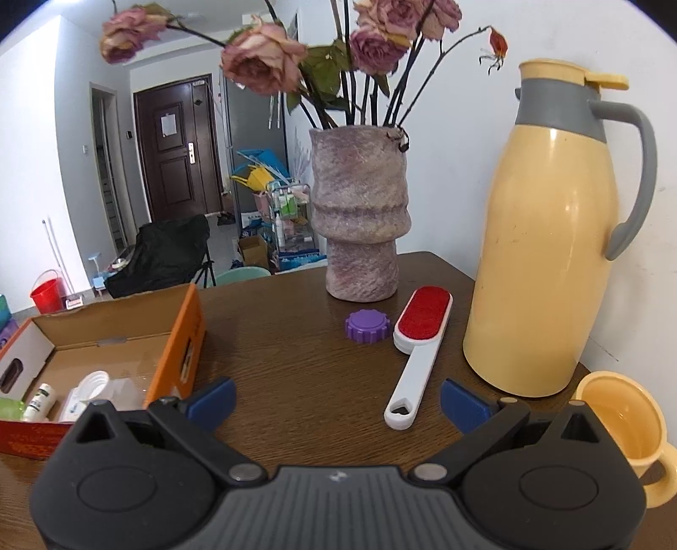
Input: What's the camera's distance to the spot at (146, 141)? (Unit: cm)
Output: 344.7 cm
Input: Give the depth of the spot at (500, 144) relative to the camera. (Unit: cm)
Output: 43.1 cm
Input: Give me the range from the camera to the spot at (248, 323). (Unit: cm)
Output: 42.3 cm
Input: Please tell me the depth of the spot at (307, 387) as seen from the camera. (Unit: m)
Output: 0.315 m
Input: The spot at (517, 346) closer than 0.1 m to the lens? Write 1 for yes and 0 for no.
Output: 0
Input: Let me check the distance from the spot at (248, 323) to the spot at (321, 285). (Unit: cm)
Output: 14.0 cm
